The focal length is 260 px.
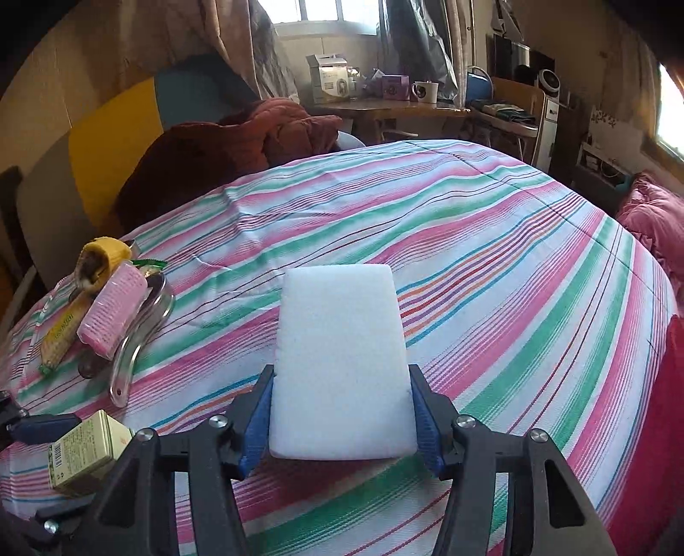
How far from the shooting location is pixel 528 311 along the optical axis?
0.142 m

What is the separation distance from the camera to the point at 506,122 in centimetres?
94.8

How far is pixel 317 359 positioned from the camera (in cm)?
10.8

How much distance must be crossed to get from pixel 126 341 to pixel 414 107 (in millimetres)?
920

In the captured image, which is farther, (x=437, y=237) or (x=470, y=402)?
(x=437, y=237)

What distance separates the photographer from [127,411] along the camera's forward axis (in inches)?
4.61

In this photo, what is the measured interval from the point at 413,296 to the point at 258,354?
0.328 feet

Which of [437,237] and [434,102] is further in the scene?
[434,102]

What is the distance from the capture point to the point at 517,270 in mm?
169

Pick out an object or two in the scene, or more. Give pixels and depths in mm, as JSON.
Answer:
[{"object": "white sponge", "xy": [340, 359], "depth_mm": 107}]

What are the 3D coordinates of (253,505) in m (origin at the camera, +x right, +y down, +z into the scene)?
(-0.038, 0.090, 0.085)

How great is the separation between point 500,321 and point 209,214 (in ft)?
1.021

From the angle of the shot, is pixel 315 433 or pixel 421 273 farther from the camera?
pixel 421 273

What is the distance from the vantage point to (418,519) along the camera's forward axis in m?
0.076

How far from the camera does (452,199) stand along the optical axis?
0.246 meters

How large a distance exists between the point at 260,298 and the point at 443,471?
0.493 ft

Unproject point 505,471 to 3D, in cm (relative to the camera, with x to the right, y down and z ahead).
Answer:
(5.3, 5.5, 5.9)

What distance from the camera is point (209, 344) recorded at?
5.94 inches
